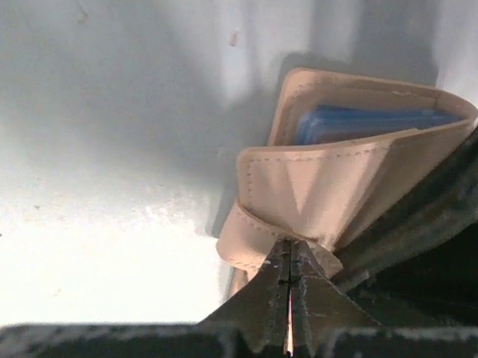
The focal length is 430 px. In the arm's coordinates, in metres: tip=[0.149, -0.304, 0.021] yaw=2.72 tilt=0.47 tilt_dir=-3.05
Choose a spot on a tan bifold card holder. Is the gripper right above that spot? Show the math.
Tan bifold card holder: pixel (318, 190)
Where the gripper would land: (274, 225)
Error right in the picture ≈ 0.011 m
Error up in the picture ≈ 0.022 m
Picture right, in the arm's axes = (cos(yaw), sin(yaw)) = (cos(2.72), sin(2.72)) = (-0.912, 0.409)
Picture up, in the arm's axes = (-sin(yaw), cos(yaw)) = (-0.409, -0.912)
Move = error right × picture right + error up × picture up = 0.011 × (-0.912, 0.409) + 0.022 × (-0.409, -0.912) = (-0.019, -0.016) m
New position = tip + move = (0.149, -0.304) + (-0.019, -0.016) = (0.130, -0.320) m
Length of the move = √((-0.019)² + (-0.016)²) = 0.025 m
Lined up (within 0.02 m)? 0.025 ≥ 0.02, so no
